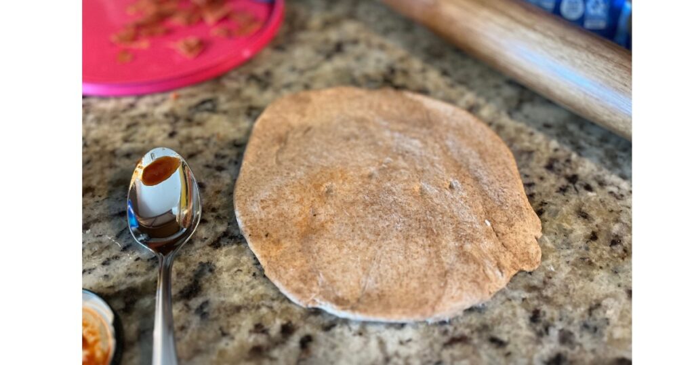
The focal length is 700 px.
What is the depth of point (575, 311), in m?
0.347
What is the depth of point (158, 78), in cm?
46.9
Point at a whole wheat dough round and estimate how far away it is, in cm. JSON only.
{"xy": [383, 204], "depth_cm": 38.0}
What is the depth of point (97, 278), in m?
0.360
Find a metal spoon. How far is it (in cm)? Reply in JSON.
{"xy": [163, 228], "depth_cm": 37.0}
